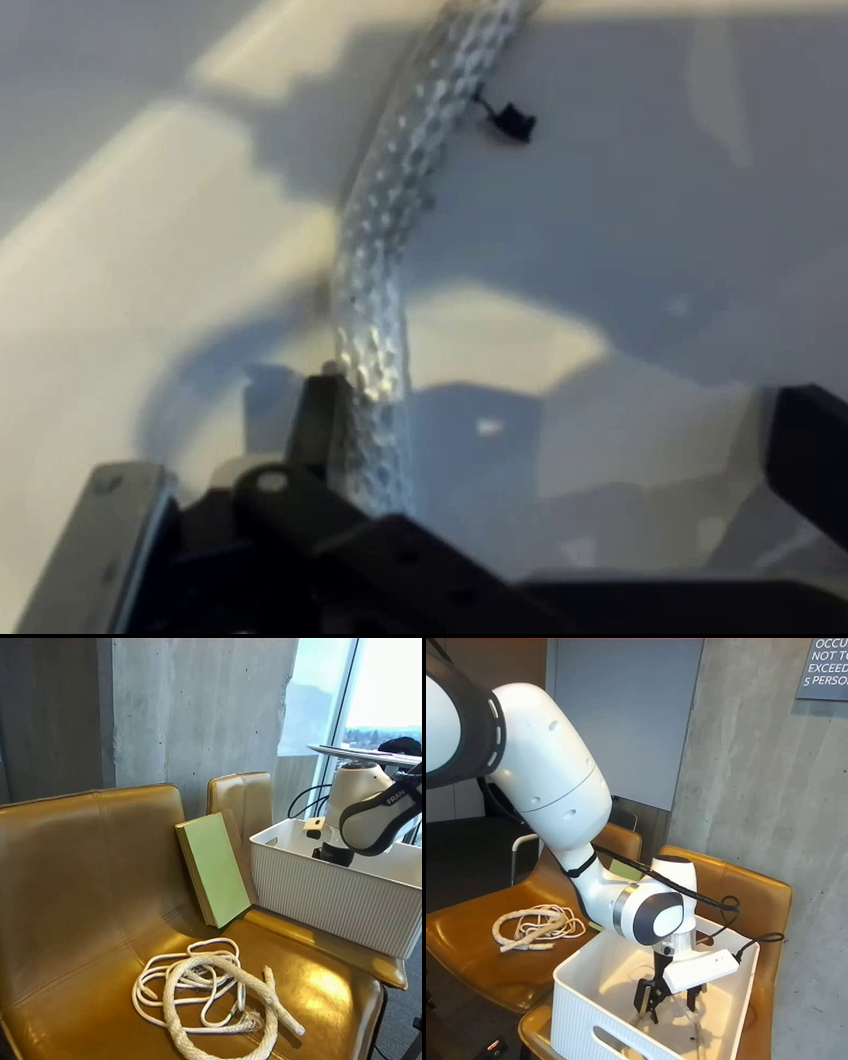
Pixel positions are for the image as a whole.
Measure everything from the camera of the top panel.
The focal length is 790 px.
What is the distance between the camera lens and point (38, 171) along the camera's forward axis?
168 mm

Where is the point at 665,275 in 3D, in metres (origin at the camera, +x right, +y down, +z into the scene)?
(0.049, -0.009, 0.160)

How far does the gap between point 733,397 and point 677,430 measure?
0.01 m

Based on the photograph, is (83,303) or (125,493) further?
(83,303)

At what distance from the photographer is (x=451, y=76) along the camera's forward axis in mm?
154

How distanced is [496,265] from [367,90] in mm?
45

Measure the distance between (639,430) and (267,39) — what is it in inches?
4.41

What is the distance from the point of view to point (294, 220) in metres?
0.17

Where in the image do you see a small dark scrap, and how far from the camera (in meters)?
(513, 124), 0.157 meters

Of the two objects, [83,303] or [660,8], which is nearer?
[660,8]

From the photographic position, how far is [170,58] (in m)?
0.16

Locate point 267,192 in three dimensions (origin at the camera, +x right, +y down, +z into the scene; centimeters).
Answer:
(-3.3, -2.7, 16.7)

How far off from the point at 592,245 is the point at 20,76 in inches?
4.42

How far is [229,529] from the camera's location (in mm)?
112

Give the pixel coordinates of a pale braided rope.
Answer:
[387,202]

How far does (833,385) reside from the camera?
159 mm

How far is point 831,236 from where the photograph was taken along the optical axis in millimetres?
155

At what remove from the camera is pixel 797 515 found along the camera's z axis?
0.17 metres

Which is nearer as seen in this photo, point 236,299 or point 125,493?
point 125,493
